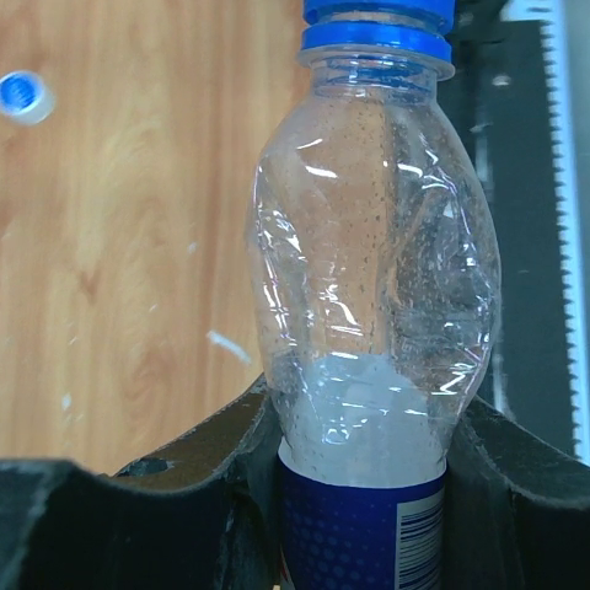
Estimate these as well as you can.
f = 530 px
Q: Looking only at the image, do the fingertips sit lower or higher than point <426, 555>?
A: higher
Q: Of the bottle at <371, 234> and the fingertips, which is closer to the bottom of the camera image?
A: the fingertips
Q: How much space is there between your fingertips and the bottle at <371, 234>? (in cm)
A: 6.5 cm
